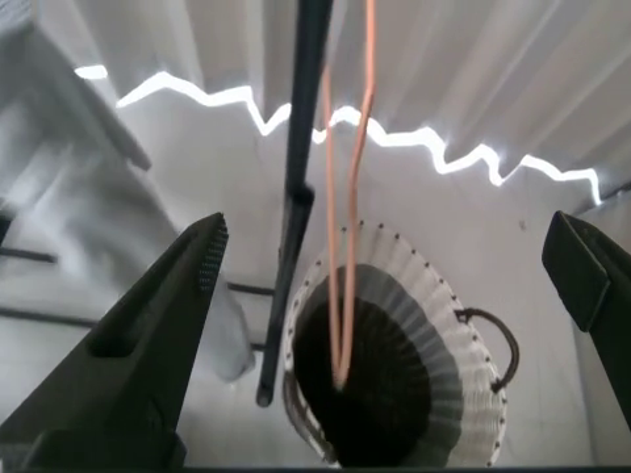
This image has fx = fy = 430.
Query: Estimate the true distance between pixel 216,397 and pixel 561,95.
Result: 1153mm
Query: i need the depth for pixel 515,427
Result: 1095mm
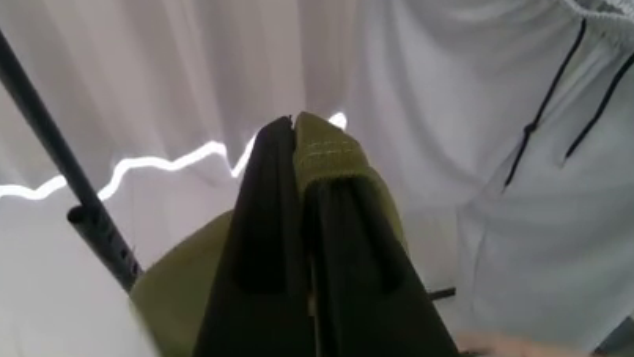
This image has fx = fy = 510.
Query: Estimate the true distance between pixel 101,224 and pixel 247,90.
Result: 797mm
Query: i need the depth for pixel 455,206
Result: 722mm
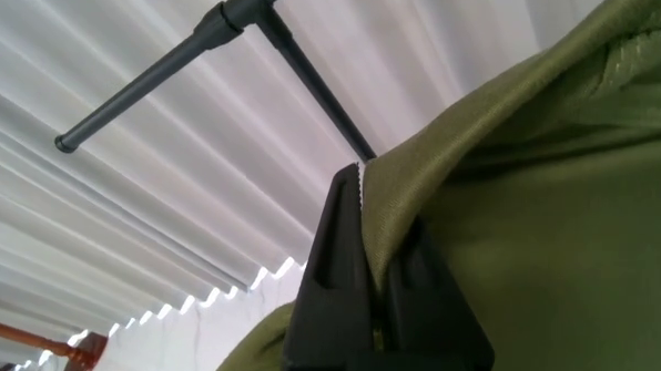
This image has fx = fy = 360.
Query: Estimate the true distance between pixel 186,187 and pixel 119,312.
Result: 1203mm
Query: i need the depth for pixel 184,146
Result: 1247mm
